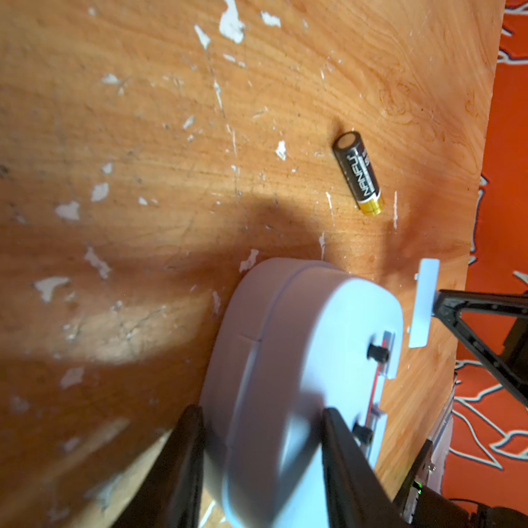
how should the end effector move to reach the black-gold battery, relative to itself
right 0.039 meters, up 0.065 meters, forward 0.088 meters
